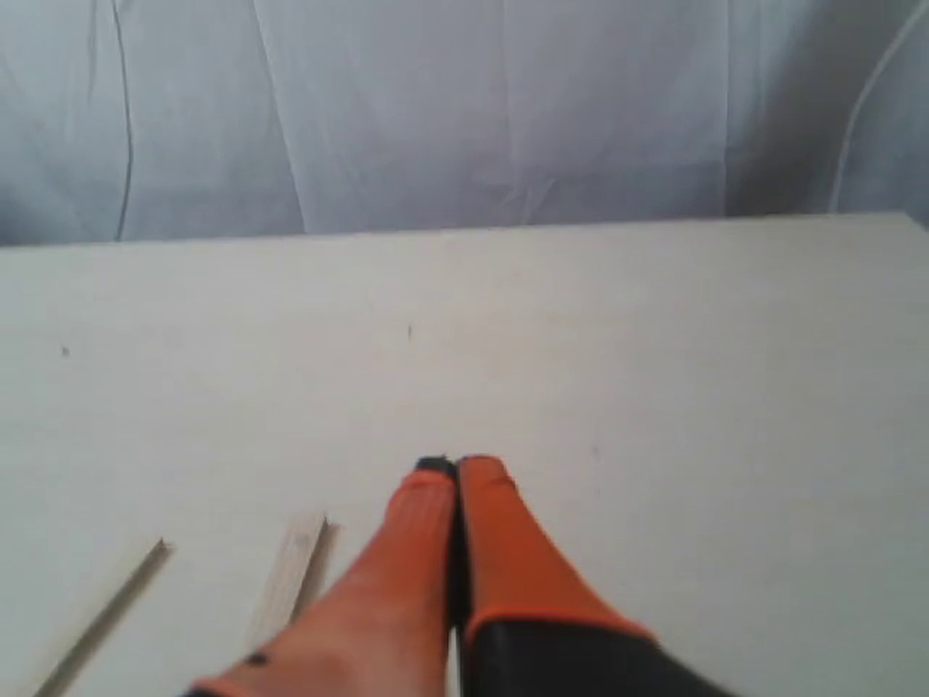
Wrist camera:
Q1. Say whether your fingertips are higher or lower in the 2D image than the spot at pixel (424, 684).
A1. Higher

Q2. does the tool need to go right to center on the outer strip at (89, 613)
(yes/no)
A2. No

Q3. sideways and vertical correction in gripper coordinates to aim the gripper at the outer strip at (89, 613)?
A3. 171 mm left and 174 mm down

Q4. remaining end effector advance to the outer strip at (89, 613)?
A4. ~168 mm

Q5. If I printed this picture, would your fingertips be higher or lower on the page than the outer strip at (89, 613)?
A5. Higher

